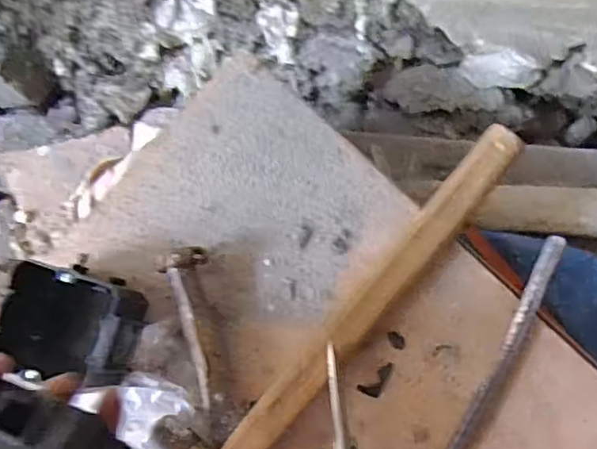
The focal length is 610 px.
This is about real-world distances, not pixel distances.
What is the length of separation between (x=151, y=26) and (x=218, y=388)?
314 mm

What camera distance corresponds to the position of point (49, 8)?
1.843ft

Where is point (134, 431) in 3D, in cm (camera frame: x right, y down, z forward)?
(-10.2, 13.1, 38.7)

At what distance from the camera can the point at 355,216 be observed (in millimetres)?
388

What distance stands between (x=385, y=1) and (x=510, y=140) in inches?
5.56

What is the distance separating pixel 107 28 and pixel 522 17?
0.342 meters

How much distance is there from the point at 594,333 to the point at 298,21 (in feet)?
1.056

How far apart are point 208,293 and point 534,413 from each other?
216mm

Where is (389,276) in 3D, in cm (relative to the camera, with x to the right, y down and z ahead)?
(5.6, 3.2, 36.9)

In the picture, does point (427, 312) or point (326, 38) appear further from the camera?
point (326, 38)

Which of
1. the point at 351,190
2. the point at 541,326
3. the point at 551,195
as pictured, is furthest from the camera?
the point at 551,195

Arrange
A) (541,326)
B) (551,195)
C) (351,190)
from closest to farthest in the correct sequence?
(541,326)
(351,190)
(551,195)

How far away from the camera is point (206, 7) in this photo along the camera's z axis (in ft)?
1.677

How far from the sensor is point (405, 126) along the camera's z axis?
0.513 meters

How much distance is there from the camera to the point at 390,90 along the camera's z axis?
0.512 metres

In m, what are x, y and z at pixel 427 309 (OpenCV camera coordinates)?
(0.080, 0.053, 0.369)

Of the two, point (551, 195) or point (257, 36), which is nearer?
point (551, 195)

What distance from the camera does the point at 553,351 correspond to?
1.152ft

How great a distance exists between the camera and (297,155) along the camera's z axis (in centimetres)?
40.2

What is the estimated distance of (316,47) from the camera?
1.674ft

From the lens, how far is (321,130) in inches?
15.89

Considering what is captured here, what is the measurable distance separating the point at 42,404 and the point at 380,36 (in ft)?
1.166

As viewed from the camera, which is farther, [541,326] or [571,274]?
[571,274]
